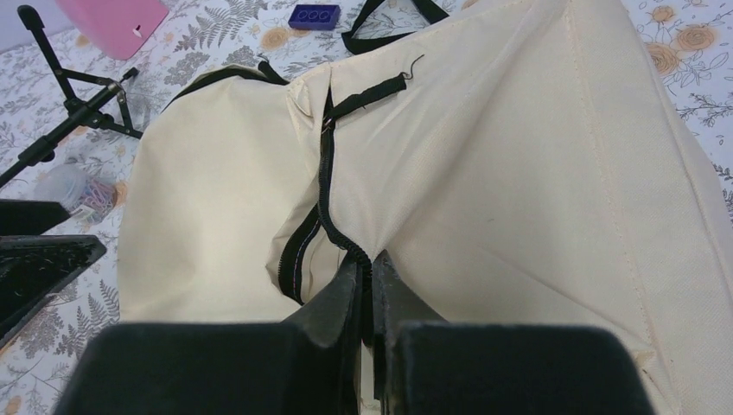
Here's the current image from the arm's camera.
[request] depth of the point at 571,68
No need to be exact.
[reply] Approx. 211 mm.
[request] In this picture, how far from the camera is the point at 69,43? No need to be exact.
[reply] Approx. 638 mm.
[request] What's the z-distance of the point at 694,348 from the camera? No need to be exact.
[reply] Approx. 185 mm.
[request] How far apart are the point at 438,202 and the point at 694,348 in real space, point to point? No need to be exact.
[reply] Approx. 147 mm.
